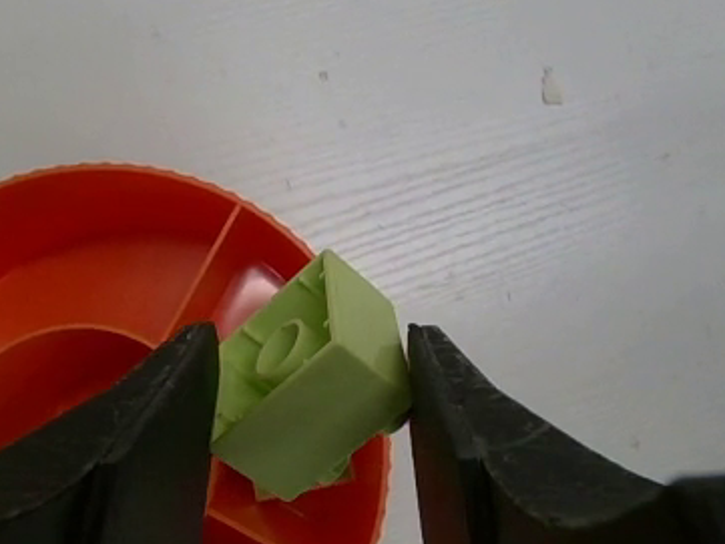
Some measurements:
1. Find the depth of pixel column 454, row 356. In inches, please. No need to be exact.
Roughly 5 inches from the viewpoint.
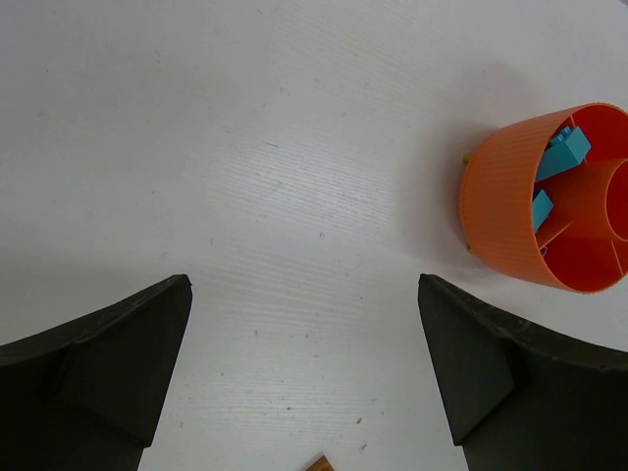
2. Find the depth of pixel column 78, row 304. In inches, please. No need to be exact.
Roughly 10 inches from the viewpoint.
